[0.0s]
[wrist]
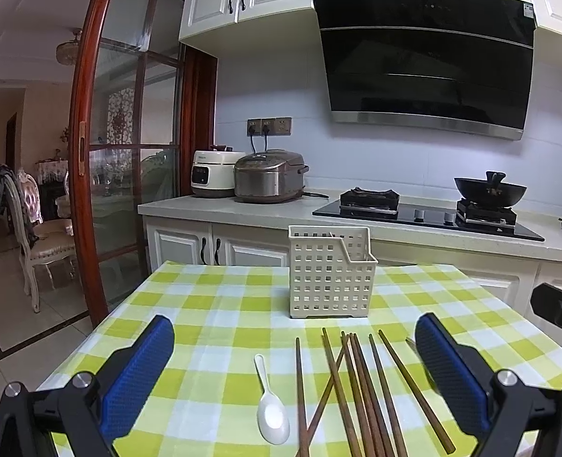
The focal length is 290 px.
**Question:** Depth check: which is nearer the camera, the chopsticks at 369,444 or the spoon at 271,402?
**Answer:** The chopsticks is closer to the camera.

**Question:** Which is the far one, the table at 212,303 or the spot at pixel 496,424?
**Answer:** The table at 212,303 is the more distant one.

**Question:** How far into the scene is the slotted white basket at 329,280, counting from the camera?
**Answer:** Its depth is about 471 millimeters.

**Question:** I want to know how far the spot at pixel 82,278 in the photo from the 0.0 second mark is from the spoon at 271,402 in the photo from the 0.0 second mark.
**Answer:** Roughly 1197 millimeters in a straight line.

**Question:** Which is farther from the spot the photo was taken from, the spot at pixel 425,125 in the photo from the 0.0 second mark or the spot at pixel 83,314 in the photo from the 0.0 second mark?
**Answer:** That would be the spot at pixel 83,314 in the photo from the 0.0 second mark.

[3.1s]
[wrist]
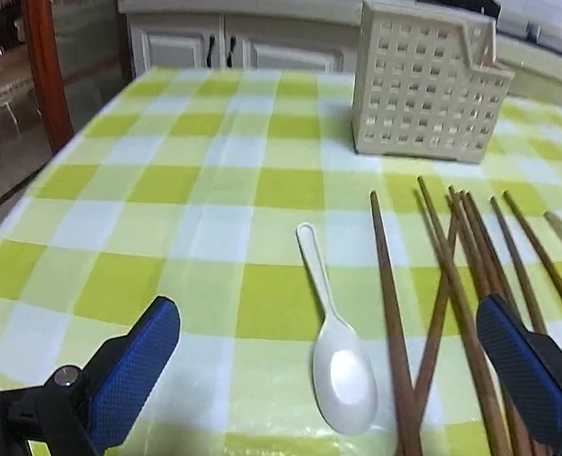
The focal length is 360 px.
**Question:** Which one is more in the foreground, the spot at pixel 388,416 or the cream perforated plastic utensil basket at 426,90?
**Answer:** That would be the spot at pixel 388,416.

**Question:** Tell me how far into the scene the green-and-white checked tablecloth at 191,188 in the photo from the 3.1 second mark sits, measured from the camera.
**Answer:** The depth is 306 millimeters.

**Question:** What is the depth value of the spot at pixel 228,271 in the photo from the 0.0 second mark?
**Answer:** About 702 millimeters.

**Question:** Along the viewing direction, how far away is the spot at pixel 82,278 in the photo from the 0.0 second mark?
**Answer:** Its depth is about 1080 millimeters.

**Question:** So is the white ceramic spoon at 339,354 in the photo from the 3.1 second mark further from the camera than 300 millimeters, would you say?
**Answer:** no

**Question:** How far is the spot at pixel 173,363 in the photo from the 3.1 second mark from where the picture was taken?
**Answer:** Its depth is about 189 millimeters.

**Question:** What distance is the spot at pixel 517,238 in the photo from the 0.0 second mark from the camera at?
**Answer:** It's about 680 millimeters away.

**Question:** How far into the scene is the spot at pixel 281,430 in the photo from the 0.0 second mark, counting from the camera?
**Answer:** Its depth is about 247 millimeters.

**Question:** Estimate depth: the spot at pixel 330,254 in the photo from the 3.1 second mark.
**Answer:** Close to 251 millimeters.

